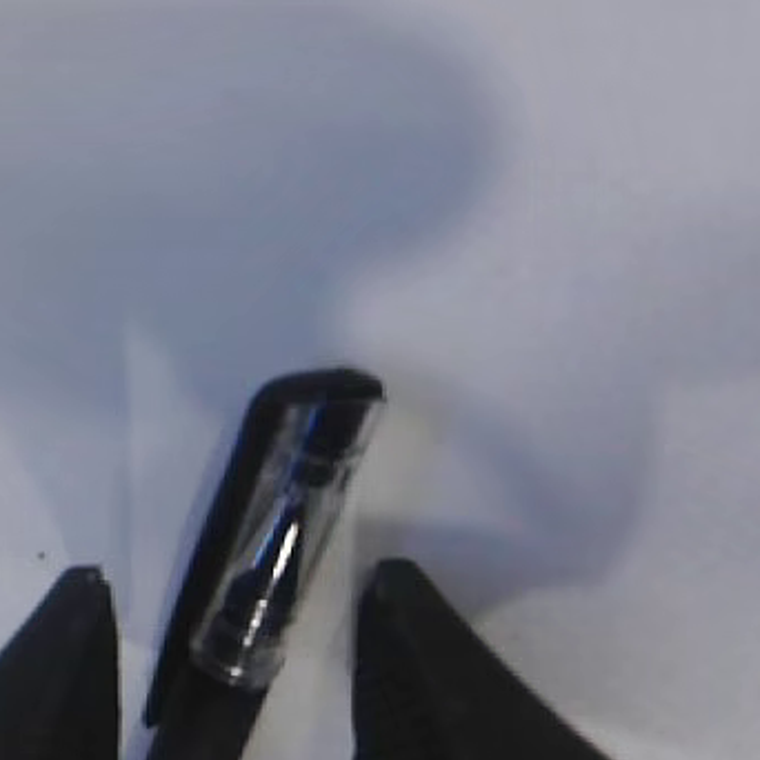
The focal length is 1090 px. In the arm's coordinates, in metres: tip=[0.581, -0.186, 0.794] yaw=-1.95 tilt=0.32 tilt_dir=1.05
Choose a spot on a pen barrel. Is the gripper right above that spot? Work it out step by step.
Pen barrel: at (201, 741)
Going straight down, the gripper lands at: (230, 595)
Gap right in the picture ≈ 0.000 m
Gap up in the picture ≈ -0.013 m
Picture right, in the arm's axes = (cos(yaw), sin(yaw)) = (cos(-1.95), sin(-1.95)) = (-0.370, -0.929)
Picture up, in the arm's axes = (-sin(yaw), cos(yaw)) = (0.929, -0.370)
Move = gap right × picture right + gap up × picture up = 0.000 × (-0.370, -0.929) + (-0.013) × (0.929, -0.370) = (-0.012, 0.005) m
Target = tip + move = (0.581, -0.186) + (-0.012, 0.005) = (0.569, -0.181) m
Distance to move = √((-0.012)² + 0.005²) = 0.013 m
Lined up (within 0.02 m)? 0.013 < 0.02, so yes
